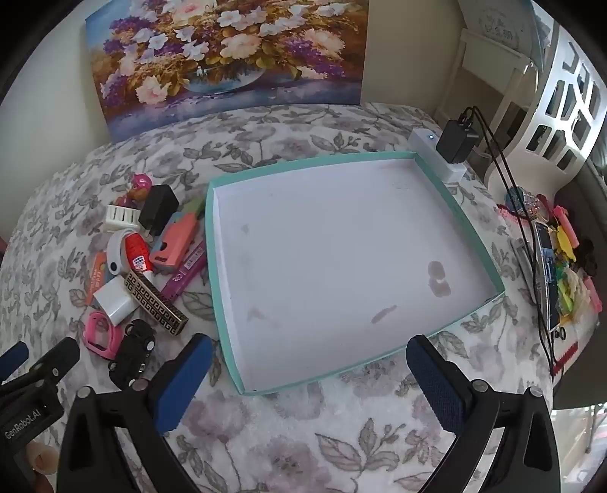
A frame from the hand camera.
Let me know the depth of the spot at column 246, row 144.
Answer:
about 32.7cm
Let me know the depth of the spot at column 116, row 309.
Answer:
about 17.4cm
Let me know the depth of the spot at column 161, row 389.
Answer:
about 6.1cm
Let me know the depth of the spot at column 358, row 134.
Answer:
about 34.6cm
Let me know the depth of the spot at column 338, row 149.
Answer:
about 32.7cm
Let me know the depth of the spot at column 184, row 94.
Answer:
about 33.4cm
